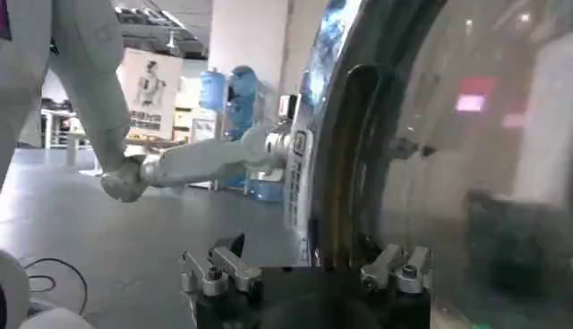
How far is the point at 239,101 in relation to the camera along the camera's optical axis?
431.1 centimetres

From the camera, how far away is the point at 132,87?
4247mm

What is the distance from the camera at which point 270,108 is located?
177.14 inches

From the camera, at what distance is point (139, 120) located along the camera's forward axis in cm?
431.2

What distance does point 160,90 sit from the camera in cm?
432.7

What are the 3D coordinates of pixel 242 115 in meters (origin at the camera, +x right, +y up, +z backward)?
(-0.688, 0.784, -4.335)

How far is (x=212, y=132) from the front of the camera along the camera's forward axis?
14.284ft

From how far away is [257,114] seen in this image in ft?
14.717

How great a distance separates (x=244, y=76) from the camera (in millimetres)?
4266

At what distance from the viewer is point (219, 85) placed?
4.313m
